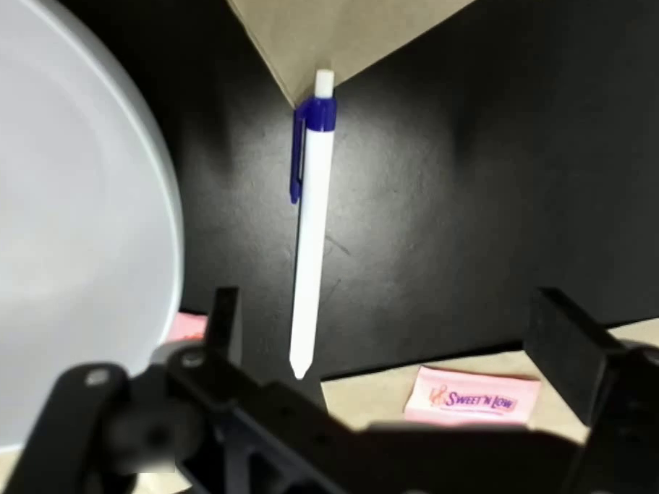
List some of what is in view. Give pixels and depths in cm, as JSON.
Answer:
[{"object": "softly glossy bowl", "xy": [174, 223], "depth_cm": 13.7}, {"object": "faintly shiny tabletop", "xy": [408, 223], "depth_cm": 22.6}, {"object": "pen", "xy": [313, 227], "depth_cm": 20.2}]

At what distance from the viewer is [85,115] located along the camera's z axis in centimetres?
17.9

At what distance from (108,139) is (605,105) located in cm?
18.2

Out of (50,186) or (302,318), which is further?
(302,318)

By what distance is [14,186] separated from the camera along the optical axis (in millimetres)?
194

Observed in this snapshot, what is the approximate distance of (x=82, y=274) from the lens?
0.207m

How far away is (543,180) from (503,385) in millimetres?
110

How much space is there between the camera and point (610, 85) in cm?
20.4

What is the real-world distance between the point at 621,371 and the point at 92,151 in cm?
17.4

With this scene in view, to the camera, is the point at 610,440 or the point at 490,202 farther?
the point at 490,202

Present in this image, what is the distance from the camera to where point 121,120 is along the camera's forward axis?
0.140m

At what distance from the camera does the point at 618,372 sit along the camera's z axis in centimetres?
11.4

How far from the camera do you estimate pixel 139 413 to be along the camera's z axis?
10.7 centimetres

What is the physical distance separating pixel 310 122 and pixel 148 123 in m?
0.068

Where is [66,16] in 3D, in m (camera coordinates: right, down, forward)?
(-0.065, -0.058, 0.127)

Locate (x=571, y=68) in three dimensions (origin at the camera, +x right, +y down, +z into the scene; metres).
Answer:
(0.086, -0.064, 0.200)

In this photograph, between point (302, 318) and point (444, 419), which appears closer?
point (302, 318)

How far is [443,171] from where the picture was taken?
8.50 inches
